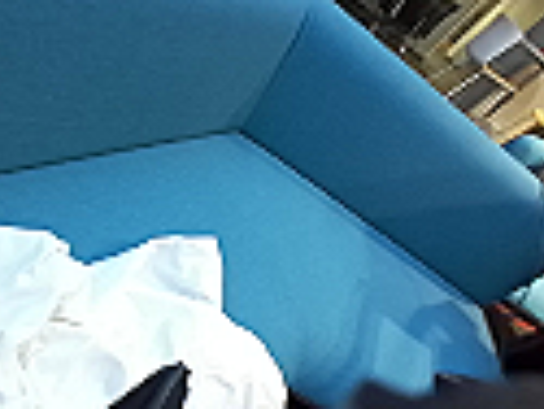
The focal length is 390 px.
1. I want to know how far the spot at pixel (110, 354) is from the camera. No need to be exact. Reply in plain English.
I'd say 0.40 metres.
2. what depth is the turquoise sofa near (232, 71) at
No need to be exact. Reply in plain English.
The depth is 0.76 metres.
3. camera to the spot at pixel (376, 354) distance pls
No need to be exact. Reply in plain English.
Close to 0.73 metres.
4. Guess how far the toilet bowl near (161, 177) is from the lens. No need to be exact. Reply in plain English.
The camera can't see the toilet bowl from here.
